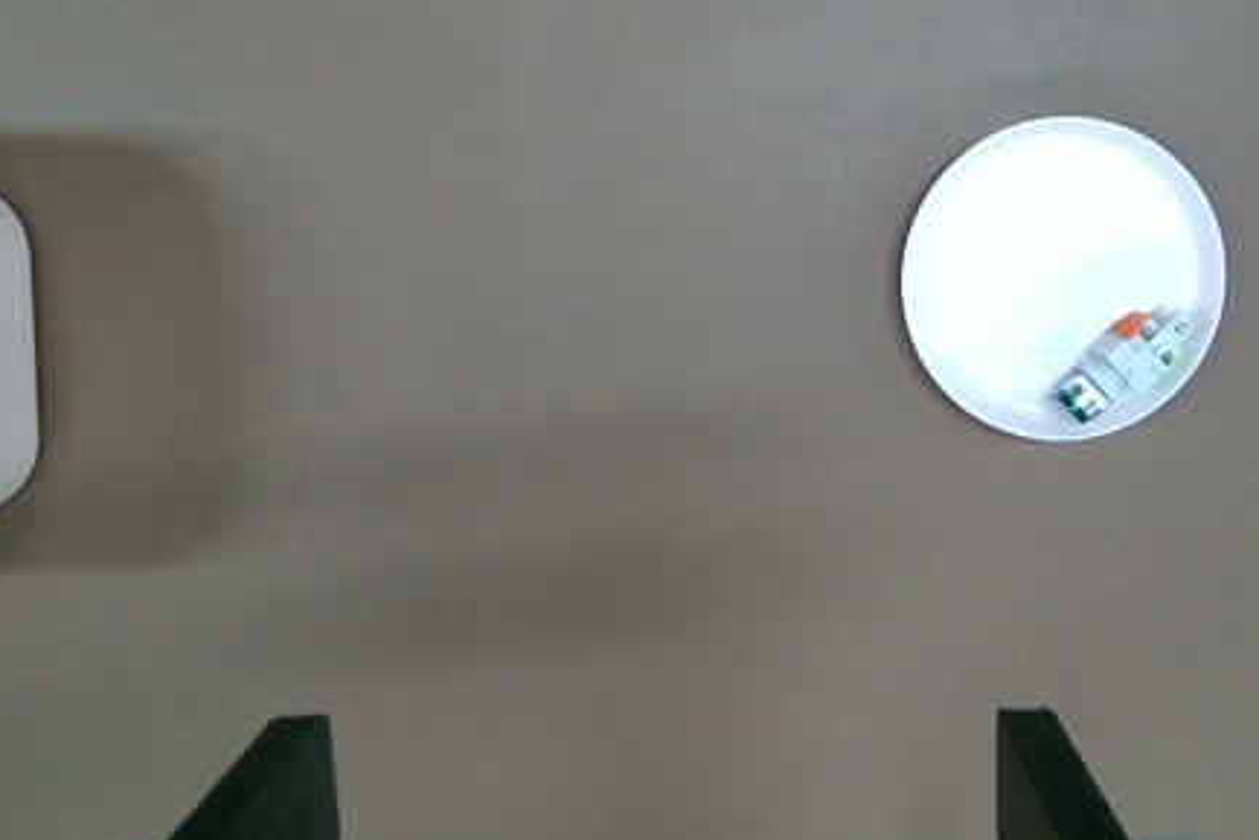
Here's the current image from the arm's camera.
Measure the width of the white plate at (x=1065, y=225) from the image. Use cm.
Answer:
18
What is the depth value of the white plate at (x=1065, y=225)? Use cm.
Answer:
65
